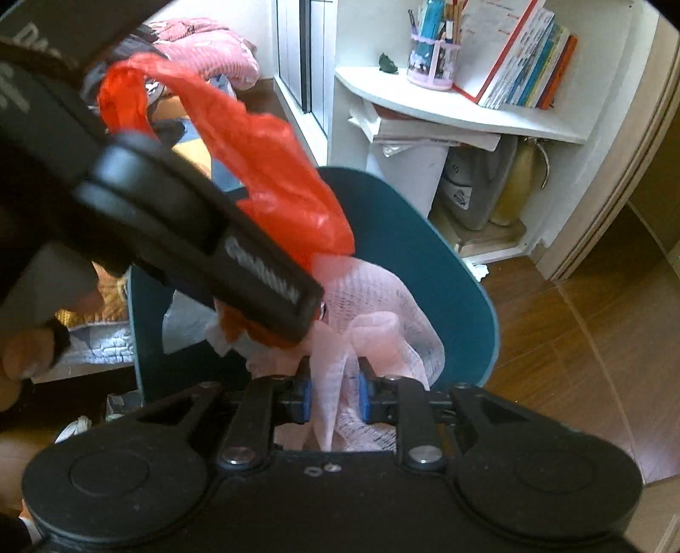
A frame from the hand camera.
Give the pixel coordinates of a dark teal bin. (425,238)
